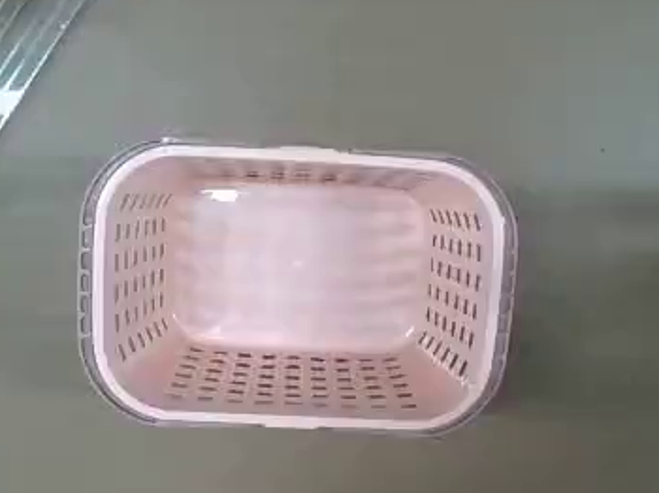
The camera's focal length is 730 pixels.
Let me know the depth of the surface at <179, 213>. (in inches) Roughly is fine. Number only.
26
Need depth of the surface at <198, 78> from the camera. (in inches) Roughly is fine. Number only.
26
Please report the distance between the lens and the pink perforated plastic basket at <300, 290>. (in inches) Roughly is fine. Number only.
27
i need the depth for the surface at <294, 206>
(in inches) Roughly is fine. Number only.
26
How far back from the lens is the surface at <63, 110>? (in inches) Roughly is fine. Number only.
26
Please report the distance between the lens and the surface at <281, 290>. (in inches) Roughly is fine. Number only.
27
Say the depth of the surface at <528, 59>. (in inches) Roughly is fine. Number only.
27
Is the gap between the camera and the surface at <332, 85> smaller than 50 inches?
yes
